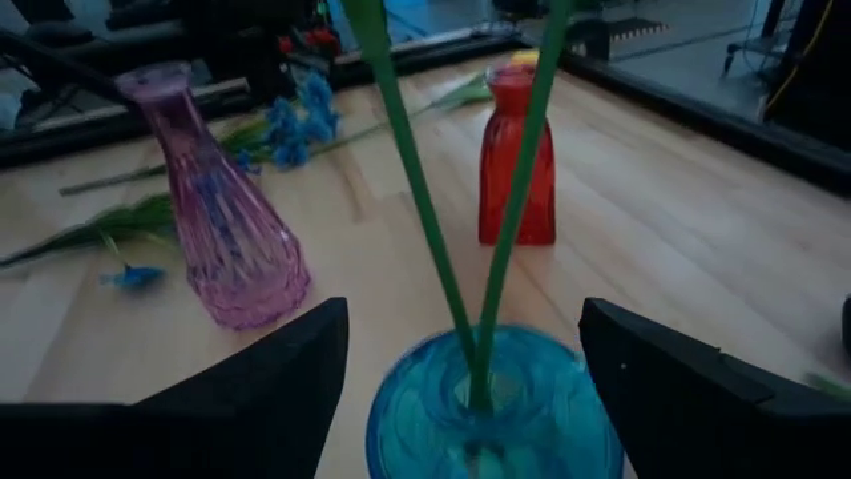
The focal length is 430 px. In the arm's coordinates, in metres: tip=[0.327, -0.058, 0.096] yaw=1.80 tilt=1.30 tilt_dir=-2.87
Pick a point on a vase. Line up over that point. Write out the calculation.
Vase: pixel (246, 272)
Spot straight below the gripper: below the image
Gap right in the image ≈ -0.125 m
Gap up in the image ≈ 0.110 m
Image right, in the arm's axes = (cos(yaw), sin(yaw)) = (cos(1.80), sin(1.80)) = (-0.227, 0.974)
Image up, in the arm's axes = (-sin(yaw), cos(yaw)) = (-0.974, -0.227)
Move = gap right × image right + gap up × image up = -0.125 × (-0.227, 0.974) + 0.110 × (-0.974, -0.227) = (-0.079, -0.147) m
Goal = tip + move = (0.327, -0.058) + (-0.079, -0.147) = (0.248, -0.205) m
Length of the move = √((-0.079)² + (-0.147)²) = 0.167 m
Lined up before the move (within 0.02 m)? 0.167 ≥ 0.02, so no
